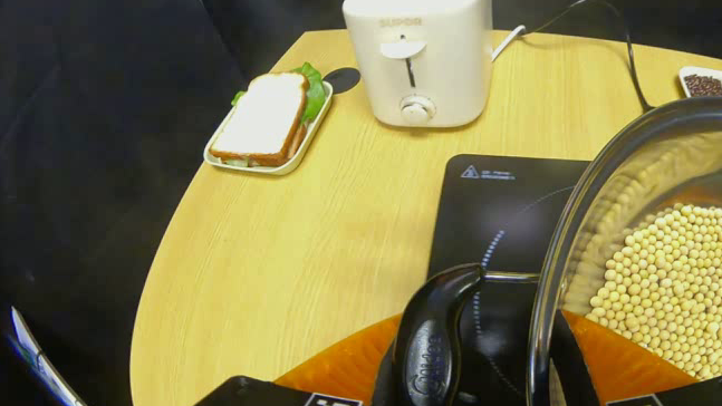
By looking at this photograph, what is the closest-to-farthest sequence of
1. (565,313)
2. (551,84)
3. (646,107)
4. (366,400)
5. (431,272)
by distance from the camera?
(366,400) → (565,313) → (431,272) → (646,107) → (551,84)

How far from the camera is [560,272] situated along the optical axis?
10.9 centimetres

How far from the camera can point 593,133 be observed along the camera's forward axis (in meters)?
0.299

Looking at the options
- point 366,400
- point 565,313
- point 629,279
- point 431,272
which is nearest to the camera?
point 366,400

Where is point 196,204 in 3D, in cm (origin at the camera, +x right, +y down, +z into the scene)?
(-20.1, 0.8, 39.9)

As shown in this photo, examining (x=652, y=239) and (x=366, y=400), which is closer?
(x=366, y=400)

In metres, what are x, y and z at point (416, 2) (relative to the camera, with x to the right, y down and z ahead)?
(0.031, -0.174, 0.235)

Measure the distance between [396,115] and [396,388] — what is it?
0.296 m

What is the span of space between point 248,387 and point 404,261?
0.217 m

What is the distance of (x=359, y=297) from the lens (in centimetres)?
28.6

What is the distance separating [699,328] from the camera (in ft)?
0.395

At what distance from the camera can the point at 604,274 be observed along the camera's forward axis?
0.526 feet

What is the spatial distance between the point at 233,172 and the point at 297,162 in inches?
3.59

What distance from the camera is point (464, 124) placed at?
34.0cm

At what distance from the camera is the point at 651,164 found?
0.461ft

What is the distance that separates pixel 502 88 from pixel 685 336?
1.129ft

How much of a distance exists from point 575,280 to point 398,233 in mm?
171

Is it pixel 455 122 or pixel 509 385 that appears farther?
pixel 455 122

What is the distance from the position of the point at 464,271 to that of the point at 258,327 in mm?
233

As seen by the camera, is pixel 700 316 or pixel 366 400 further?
pixel 700 316

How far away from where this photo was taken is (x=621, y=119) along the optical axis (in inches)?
11.65

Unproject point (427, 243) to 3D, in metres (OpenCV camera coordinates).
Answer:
(0.054, 0.039, 0.292)

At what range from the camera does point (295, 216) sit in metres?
0.348
